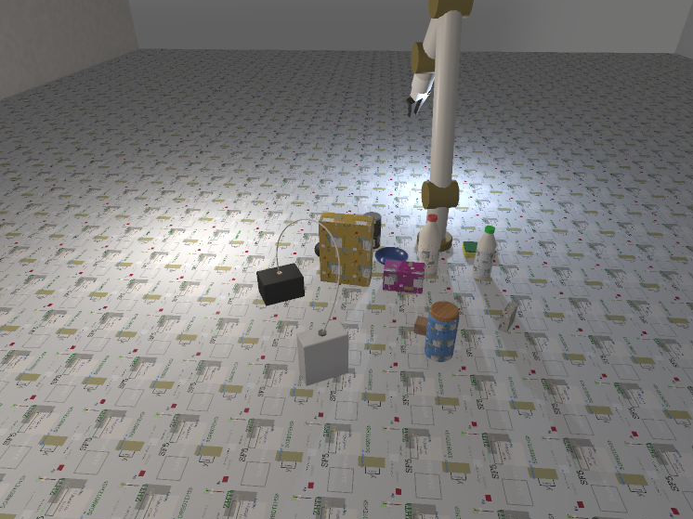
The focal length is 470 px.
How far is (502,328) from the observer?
1316 millimetres

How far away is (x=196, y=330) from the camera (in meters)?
1.32

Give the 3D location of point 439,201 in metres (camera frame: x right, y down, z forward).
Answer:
(0.313, -0.195, 1.581)

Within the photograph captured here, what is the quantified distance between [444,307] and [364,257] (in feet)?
1.16

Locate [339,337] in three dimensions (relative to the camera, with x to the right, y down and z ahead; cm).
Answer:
(-1.6, 18.4, 110.8)

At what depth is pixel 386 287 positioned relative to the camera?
1478mm

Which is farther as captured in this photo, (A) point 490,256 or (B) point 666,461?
(A) point 490,256

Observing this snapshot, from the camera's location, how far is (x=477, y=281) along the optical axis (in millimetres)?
1526

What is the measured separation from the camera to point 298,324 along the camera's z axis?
1.34 m

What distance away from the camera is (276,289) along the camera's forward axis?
139.8 cm

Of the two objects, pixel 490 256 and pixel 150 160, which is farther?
pixel 150 160

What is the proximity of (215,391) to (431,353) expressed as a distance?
54.8 centimetres

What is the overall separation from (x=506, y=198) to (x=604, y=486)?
1349mm

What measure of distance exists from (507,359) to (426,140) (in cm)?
175.8

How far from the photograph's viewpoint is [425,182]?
5.240 ft

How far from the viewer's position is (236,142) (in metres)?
2.69

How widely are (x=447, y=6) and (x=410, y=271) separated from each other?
0.77 m

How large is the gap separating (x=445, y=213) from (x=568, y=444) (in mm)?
840

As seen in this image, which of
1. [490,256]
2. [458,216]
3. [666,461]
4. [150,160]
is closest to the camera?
[666,461]

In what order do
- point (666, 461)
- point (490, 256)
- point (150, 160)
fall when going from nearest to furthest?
point (666, 461) → point (490, 256) → point (150, 160)

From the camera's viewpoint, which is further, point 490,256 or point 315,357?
point 490,256

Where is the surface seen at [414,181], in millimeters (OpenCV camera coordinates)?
(320, -365, 2214)

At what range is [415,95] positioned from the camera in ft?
5.74
